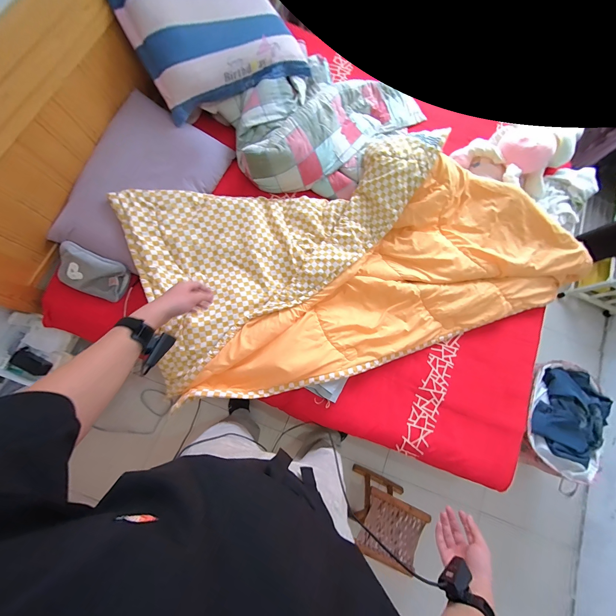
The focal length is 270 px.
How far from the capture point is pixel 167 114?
115.8 centimetres

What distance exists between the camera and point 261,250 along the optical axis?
111.5cm

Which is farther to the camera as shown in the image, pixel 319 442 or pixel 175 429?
pixel 175 429

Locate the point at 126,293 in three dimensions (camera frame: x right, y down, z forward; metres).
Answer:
(-0.722, -0.057, 1.059)

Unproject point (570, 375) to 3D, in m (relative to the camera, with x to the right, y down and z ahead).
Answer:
(1.326, 0.340, 1.339)

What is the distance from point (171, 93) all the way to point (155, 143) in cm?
27.8

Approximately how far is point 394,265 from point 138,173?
1.143 metres

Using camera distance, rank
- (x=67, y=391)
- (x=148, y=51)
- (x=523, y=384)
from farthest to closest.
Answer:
1. (x=523, y=384)
2. (x=148, y=51)
3. (x=67, y=391)

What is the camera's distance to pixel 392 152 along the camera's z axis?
1137mm

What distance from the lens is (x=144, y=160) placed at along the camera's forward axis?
107.0 cm

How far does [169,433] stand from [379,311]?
1247 millimetres

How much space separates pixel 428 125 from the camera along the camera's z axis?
1.496m

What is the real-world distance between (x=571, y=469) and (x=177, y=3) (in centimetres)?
266.9

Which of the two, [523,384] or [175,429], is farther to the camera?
[175,429]

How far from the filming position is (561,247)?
1.224 meters

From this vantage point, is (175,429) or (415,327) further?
(175,429)

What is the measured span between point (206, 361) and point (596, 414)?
6.024ft

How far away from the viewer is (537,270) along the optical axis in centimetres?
118.3

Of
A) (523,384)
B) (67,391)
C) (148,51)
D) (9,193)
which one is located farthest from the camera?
(523,384)

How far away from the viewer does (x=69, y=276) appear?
96.5 cm

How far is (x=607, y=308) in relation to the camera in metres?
1.879

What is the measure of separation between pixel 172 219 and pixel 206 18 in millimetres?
968

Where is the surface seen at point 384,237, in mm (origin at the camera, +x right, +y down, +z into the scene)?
(355, -327, 1226)
